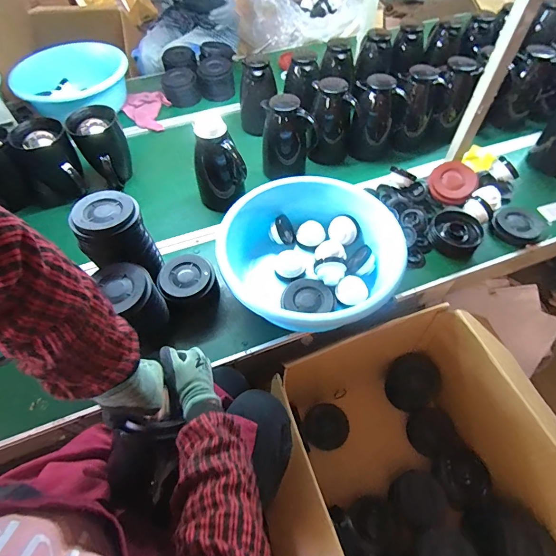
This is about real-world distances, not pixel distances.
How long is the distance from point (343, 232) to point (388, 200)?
7.50 inches

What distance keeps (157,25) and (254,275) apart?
3.579 ft

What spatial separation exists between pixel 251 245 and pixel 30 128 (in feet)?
1.873

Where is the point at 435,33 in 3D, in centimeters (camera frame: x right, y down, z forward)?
(49.0, -76.5, 110.4)

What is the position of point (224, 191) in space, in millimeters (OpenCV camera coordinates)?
(-147, -238, 975)

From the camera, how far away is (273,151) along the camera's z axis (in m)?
1.013

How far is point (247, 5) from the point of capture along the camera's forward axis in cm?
145.3

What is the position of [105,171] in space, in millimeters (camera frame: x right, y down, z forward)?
(-451, -277, 923)

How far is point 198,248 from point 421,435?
85.0cm

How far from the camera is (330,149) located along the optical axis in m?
1.054

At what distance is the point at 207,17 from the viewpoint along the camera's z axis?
125.1 cm

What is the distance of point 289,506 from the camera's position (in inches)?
28.41

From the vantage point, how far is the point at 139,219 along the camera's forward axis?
26.19 inches

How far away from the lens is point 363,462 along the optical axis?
1008 millimetres

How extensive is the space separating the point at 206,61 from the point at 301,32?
0.471 meters

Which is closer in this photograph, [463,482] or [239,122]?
[463,482]

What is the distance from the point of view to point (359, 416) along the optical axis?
3.428ft

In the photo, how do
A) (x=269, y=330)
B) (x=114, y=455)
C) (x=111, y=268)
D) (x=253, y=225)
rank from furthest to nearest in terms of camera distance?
1. (x=253, y=225)
2. (x=269, y=330)
3. (x=111, y=268)
4. (x=114, y=455)

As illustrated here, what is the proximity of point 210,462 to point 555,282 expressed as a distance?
1.689m

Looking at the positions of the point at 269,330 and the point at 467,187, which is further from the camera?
the point at 467,187

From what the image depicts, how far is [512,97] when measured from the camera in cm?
107.8

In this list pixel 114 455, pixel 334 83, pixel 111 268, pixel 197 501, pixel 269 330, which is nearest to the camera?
pixel 197 501

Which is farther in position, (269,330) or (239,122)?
(239,122)
